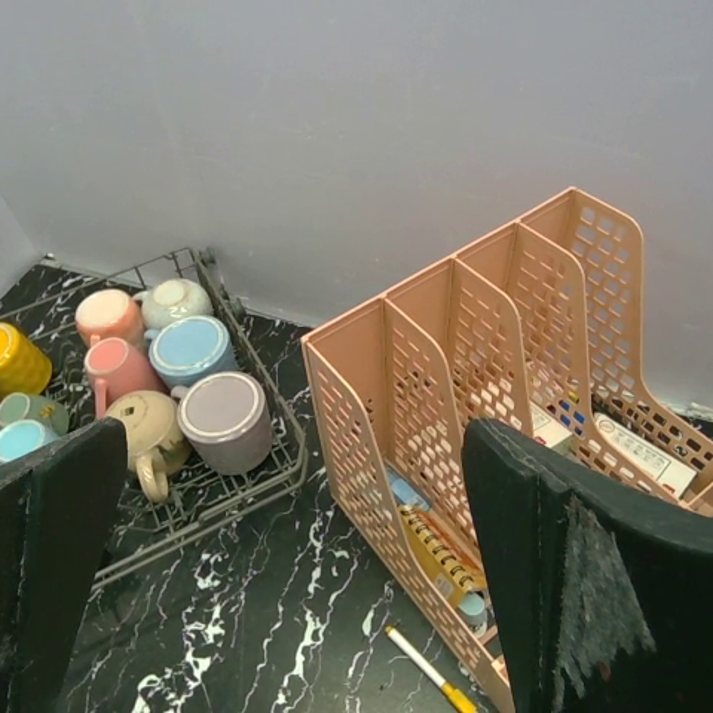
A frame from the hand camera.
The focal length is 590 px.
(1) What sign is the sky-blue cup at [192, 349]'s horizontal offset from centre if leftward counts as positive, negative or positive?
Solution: positive
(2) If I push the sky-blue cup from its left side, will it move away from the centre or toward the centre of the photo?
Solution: toward the centre
